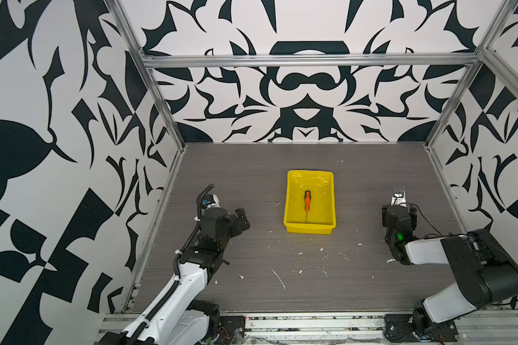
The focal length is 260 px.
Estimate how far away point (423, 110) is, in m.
1.140
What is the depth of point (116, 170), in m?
0.846
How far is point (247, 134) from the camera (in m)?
1.245
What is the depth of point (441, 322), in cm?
63.1
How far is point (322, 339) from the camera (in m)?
0.740
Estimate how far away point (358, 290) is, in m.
0.828
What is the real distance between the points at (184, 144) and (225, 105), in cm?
31.7
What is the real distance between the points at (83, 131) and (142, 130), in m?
0.283
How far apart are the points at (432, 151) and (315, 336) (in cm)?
98.1
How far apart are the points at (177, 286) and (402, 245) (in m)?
0.551
